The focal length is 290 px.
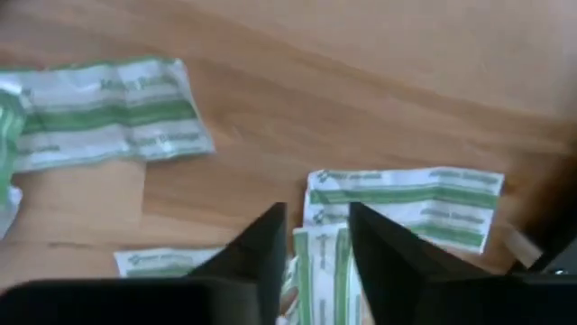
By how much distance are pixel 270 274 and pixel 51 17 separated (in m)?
0.095

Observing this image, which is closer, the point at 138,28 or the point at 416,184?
the point at 138,28

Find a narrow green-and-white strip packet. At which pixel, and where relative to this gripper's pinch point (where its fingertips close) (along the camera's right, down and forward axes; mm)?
(407,203), offset (43, 0, 27)

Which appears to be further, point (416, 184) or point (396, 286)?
point (416, 184)

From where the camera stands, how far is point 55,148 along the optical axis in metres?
0.102

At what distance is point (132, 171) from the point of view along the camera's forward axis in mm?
111

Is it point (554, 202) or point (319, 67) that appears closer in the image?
point (319, 67)

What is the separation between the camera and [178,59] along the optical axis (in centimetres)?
9.4

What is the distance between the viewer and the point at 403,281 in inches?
2.54

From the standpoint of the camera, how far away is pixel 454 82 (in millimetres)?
110

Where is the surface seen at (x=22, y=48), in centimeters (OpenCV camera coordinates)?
(-8.0, -3.5, 8.6)

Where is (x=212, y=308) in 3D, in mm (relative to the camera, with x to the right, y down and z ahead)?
(-10, 18, 36)

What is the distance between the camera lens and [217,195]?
12.1cm

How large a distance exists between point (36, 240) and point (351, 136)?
5.35 inches

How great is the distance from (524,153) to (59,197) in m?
0.197

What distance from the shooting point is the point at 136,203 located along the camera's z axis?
0.386 feet

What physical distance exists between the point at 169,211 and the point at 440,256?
0.334 ft

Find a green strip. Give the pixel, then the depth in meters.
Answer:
[317,270], 0.151 meters

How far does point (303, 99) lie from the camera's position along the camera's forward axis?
4.17 inches
